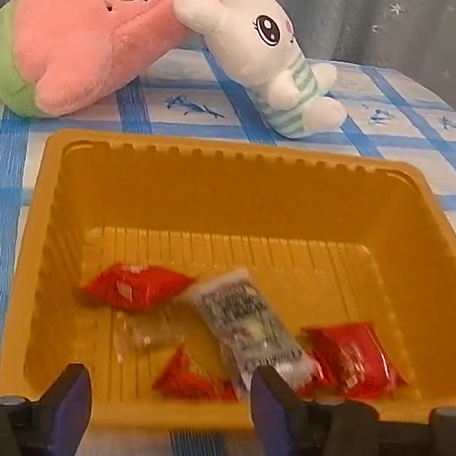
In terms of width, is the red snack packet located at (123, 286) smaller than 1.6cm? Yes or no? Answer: No.
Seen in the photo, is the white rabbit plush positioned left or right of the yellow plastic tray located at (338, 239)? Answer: Left.
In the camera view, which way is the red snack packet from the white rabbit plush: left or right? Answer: Left.
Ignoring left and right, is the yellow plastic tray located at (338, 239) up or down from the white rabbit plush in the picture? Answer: Down.
